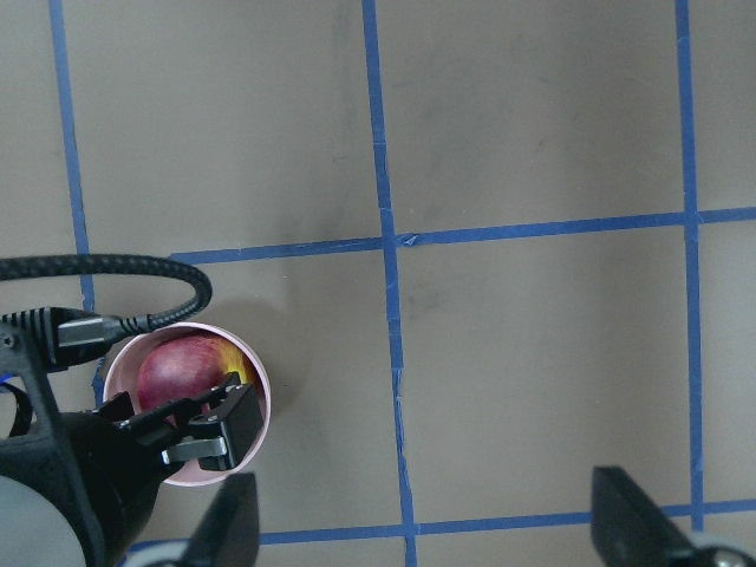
Left or right: which way must the jaws travel to line up with the apple at (193,363)?
Answer:
Left
Ignoring left-right and up-down, how far ahead of the fingers along the gripper's pointing direction is the apple at (193,363) (millimetres)? Roughly is fine.
Answer:
208 mm
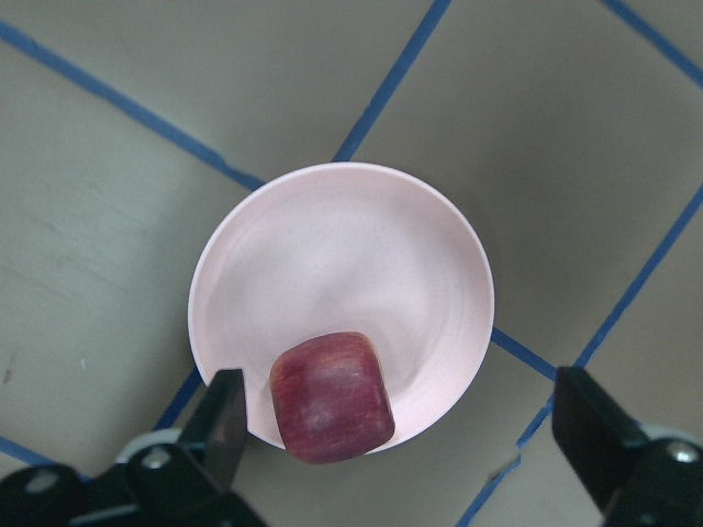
Left or right: which way must the jaws travel to line up with the apple at (327,390)?
Answer:
Left
Ignoring left-right and up-down, how far ahead of the fingers along the gripper's pointing direction is the apple at (327,390) (millimetres)? Roughly is fine.
Answer:
119 mm
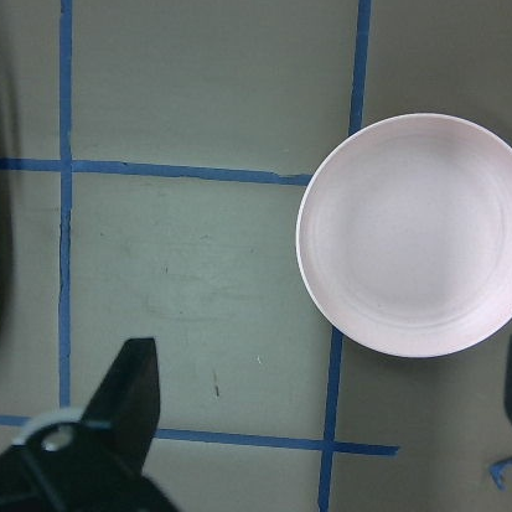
Left or right: which way must the jaws travel to line up with the plate at (420,229)?
Answer:
Right
Ignoring left-right and up-down, how far ahead of the fingers along the gripper's pointing direction is the plate at (420,229) (millimetres)? Roughly is fine.
Answer:
315 mm
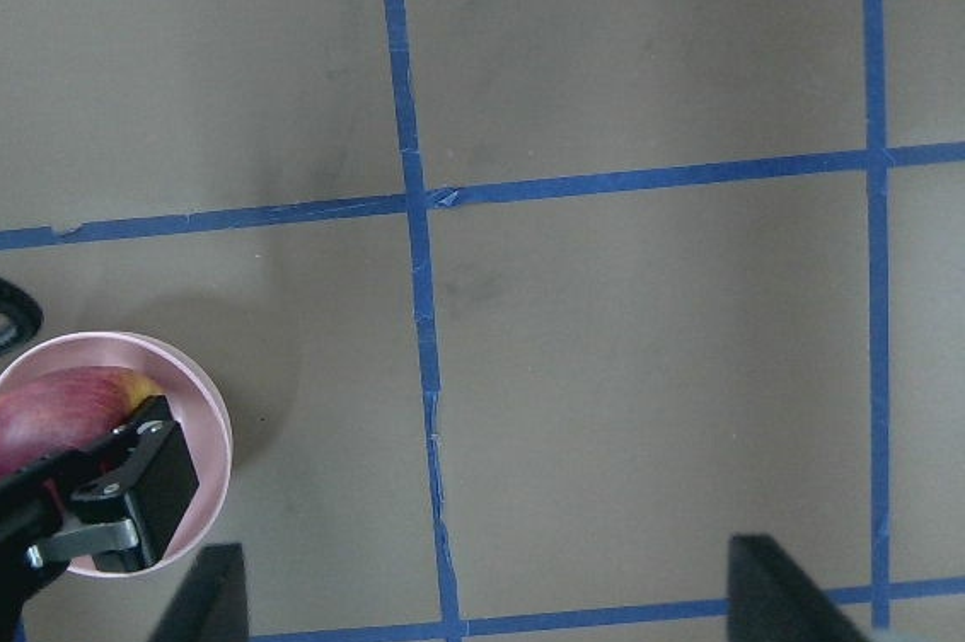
Left or right: which way must the jaws travel to line up with the apple at (65,407)?
Answer:
Left
Ignoring left-right and up-down, how far ahead of the fingers along the gripper's pointing direction is the apple at (65,407) (millimetres)? Roughly is fine.
Answer:
179 mm
